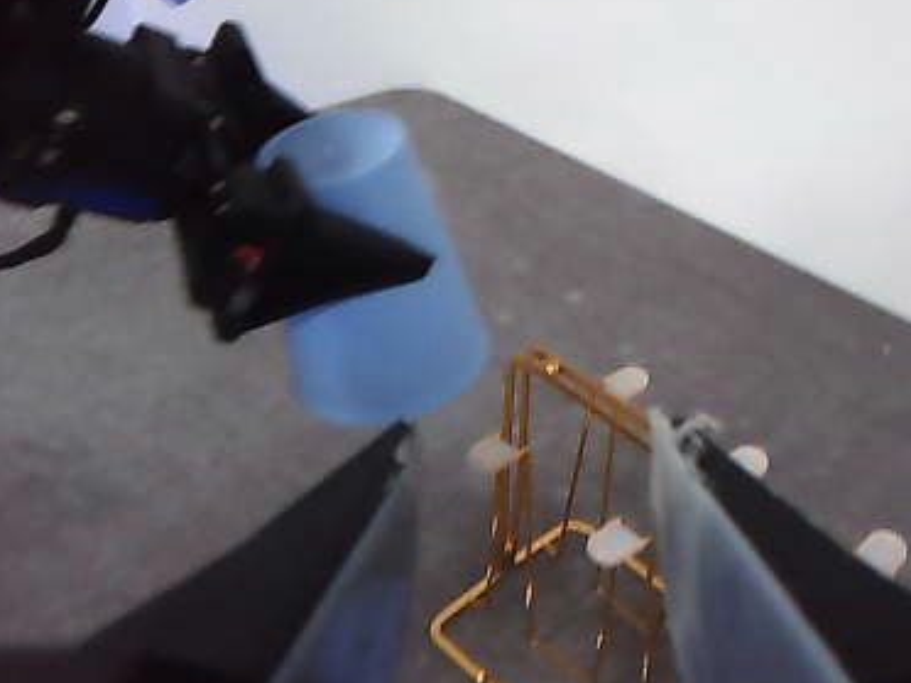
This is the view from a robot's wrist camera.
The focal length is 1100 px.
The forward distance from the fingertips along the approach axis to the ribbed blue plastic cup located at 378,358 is 255mm.
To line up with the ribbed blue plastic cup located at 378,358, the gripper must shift left.
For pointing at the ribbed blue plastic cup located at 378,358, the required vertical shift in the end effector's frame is down.
